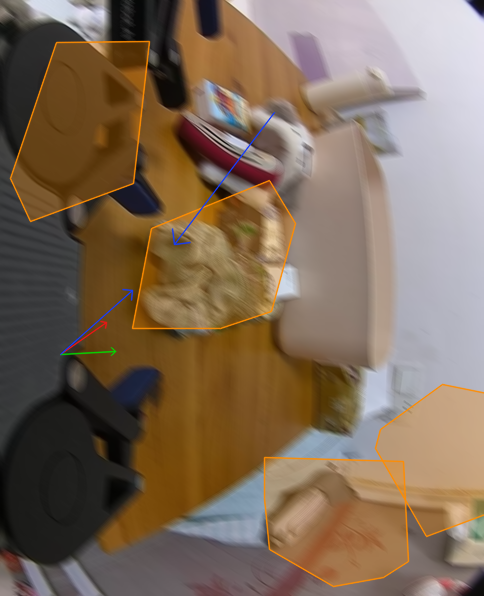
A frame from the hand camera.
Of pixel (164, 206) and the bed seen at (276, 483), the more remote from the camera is the bed seen at (276, 483).
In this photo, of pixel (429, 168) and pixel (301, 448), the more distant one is pixel (429, 168).
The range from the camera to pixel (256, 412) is 29.8 cm.
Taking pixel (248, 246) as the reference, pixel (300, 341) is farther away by 5.6 cm.
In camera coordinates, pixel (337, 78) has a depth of 38.7 cm.
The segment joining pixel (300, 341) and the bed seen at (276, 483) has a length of 32.9 cm.
